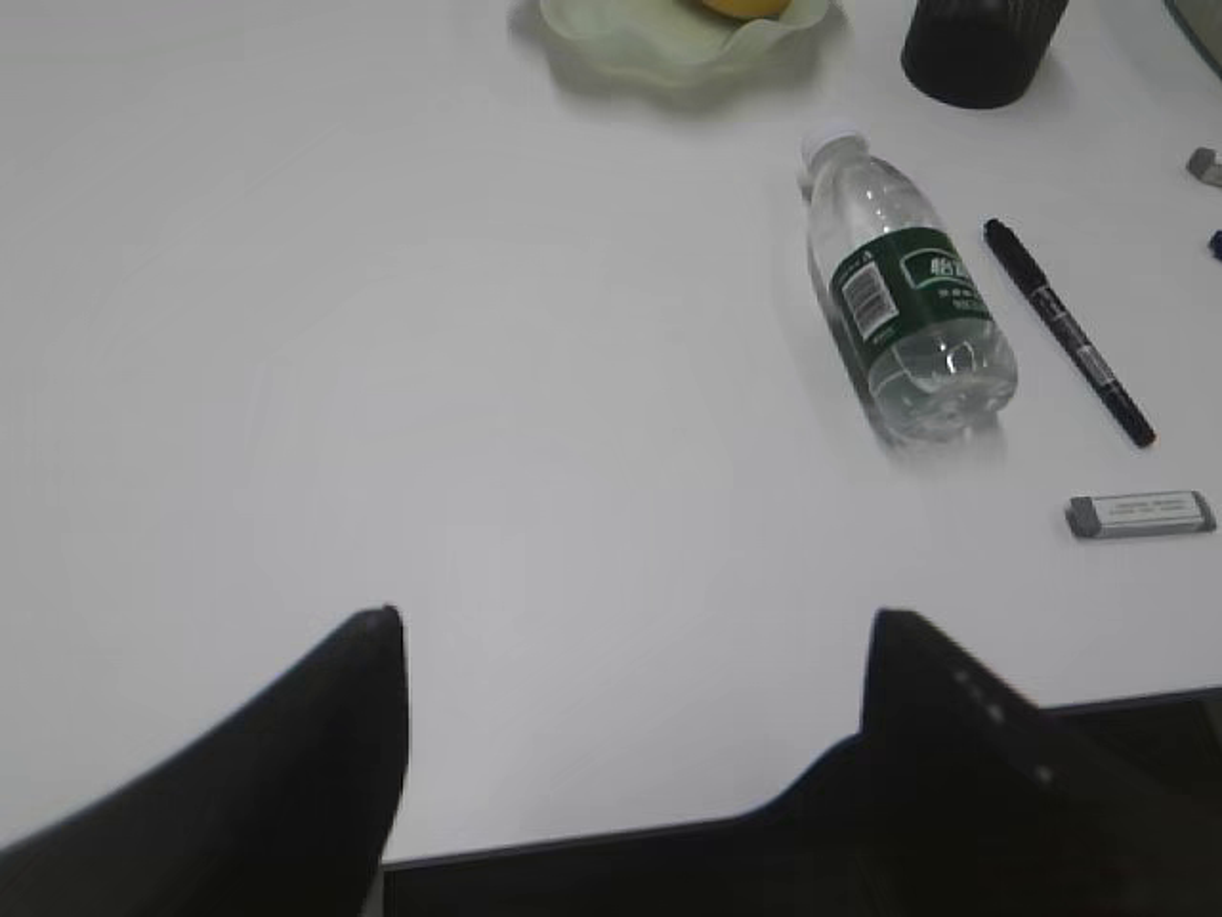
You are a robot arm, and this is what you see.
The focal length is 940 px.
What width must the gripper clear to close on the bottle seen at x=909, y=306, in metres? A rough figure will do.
0.07 metres
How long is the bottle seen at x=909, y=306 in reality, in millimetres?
162 millimetres
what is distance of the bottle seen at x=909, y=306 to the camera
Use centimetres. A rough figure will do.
40 centimetres
